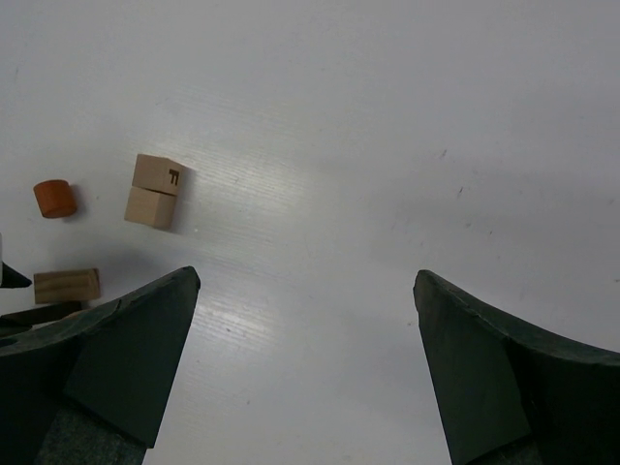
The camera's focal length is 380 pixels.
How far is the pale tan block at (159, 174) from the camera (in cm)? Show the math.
Real size ≈ 4.1 cm
Endpoints: (135, 169), (182, 179)
Size in the image = √((182 − 135)² + (179 − 169)²) = 48 px
Distance = focal length × real size ÷ size in the image = 380 × 4.1 ÷ 48 = 32.5 cm
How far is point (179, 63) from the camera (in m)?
0.367
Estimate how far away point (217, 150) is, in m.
0.358
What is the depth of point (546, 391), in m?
0.062
